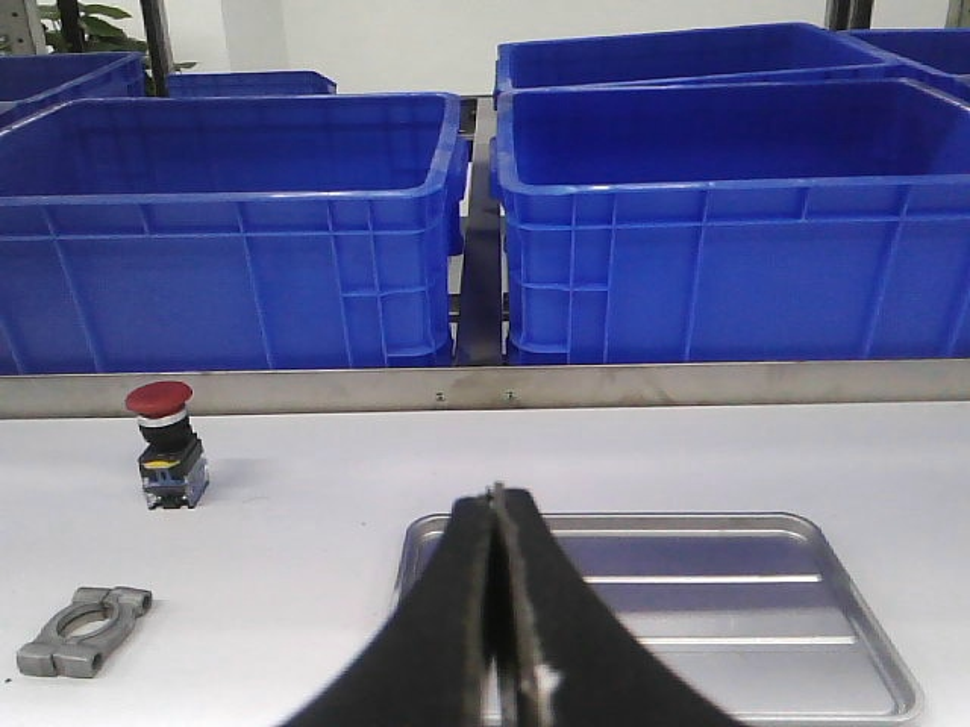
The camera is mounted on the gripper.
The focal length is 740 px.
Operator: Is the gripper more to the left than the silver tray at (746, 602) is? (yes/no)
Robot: yes
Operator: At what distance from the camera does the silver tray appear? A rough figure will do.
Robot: approx. 38 centimeters
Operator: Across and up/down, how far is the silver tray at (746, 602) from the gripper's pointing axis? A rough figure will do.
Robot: right: 13 centimeters / down: 18 centimeters
